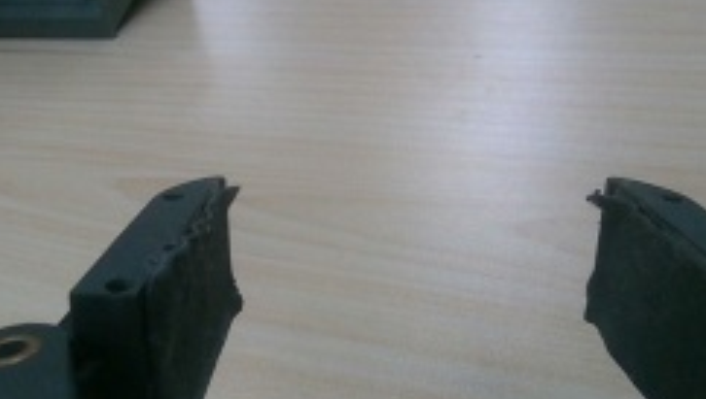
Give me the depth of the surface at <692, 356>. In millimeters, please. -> Roughly 73 mm from the viewpoint.
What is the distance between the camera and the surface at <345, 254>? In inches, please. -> Around 8.2 in.
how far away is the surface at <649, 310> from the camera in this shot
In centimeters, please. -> It's roughly 8.2 cm from the lens.
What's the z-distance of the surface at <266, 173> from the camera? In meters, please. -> Its depth is about 0.249 m.
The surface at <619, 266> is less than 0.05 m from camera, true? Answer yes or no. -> No.
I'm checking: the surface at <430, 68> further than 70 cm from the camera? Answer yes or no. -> No.
